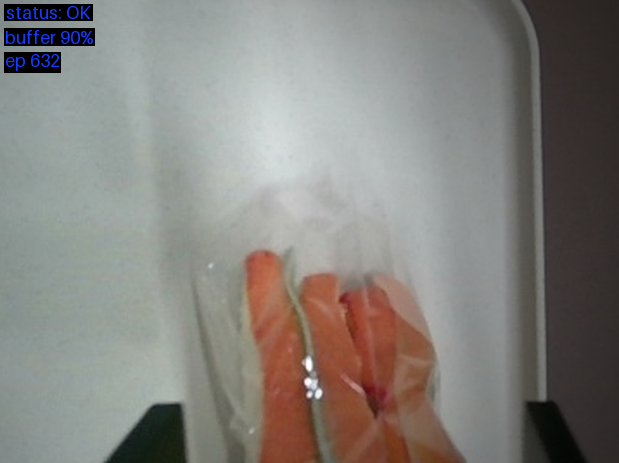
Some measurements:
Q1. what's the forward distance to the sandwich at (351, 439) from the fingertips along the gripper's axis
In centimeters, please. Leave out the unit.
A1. 0.7

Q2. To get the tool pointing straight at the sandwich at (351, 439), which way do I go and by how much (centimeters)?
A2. 0.3 left, then 0.9 down

